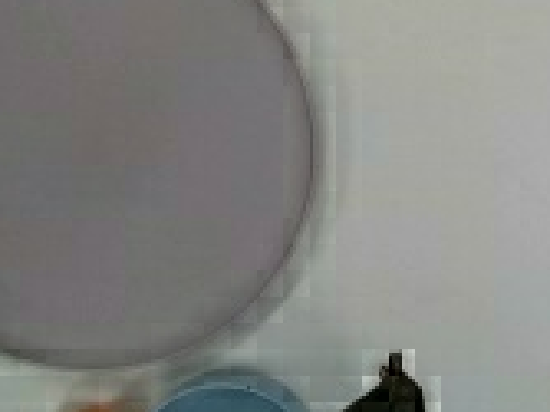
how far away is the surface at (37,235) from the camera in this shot around 533 millimeters
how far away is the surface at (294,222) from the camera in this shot around 529 millimeters
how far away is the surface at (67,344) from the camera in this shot around 528 millimeters
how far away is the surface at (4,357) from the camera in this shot around 542 millimeters
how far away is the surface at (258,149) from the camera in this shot around 530 millimeters
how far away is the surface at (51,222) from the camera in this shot around 533 millimeters
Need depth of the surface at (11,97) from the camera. around 536 millimeters
